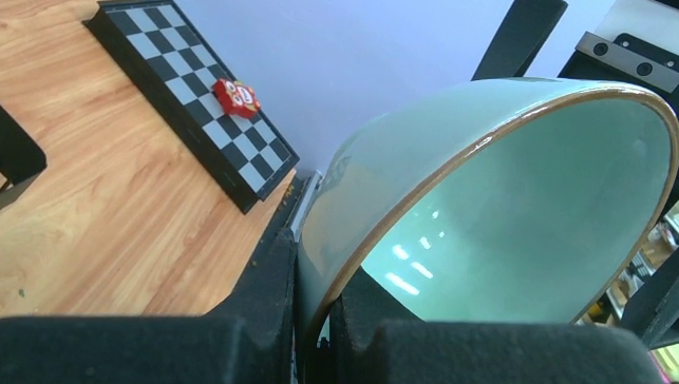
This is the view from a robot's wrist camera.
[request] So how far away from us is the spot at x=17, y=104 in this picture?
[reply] 41.4 cm.
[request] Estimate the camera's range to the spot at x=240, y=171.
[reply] 58.3 cm.
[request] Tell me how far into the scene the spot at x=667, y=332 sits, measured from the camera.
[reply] 15.8 cm.
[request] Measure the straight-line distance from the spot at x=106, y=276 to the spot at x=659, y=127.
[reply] 41.7 cm.
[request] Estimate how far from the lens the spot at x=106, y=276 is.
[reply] 40.1 cm.
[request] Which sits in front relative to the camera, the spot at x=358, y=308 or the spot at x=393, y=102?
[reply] The spot at x=358, y=308.
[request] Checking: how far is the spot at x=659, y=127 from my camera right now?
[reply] 12.0 cm.
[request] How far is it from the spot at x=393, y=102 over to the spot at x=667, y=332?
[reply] 61.7 cm.
